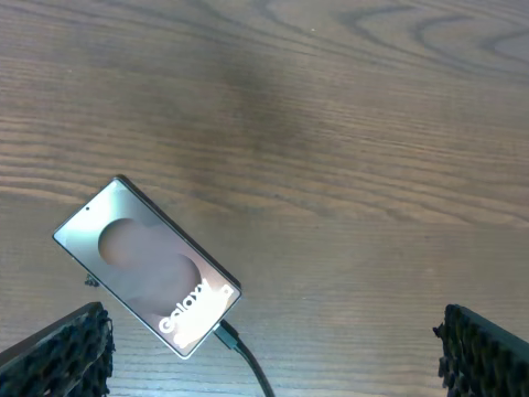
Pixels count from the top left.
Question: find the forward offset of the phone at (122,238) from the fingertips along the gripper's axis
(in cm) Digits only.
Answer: 20.8

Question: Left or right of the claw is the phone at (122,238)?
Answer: left

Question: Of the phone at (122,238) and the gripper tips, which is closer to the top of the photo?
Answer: the phone at (122,238)

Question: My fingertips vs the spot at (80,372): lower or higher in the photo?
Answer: higher

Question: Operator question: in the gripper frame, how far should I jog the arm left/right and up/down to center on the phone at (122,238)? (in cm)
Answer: left 15.0 / down 10.6

